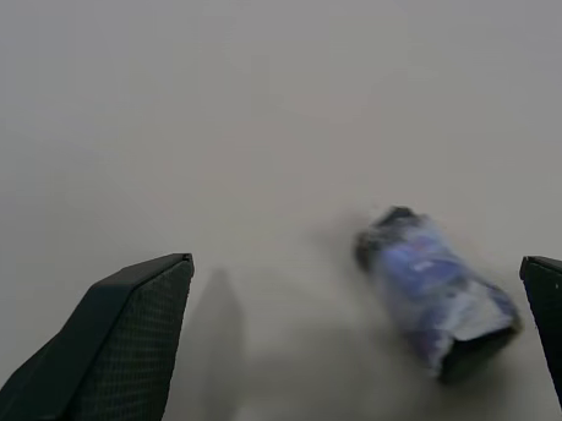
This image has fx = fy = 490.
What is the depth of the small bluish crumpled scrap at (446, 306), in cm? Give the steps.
True size ≈ 3.5 cm
Edges: (380, 218), (486, 359)
Apparent size = √((486 − 380)² + (359 − 218)²) = 176 px
Depth = focal length × true size ÷ apparent size = 490 × 3.5 ÷ 176 = 9.7 cm
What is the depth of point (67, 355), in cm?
6.1
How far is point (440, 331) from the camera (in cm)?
8.8
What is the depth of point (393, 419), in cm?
9.7
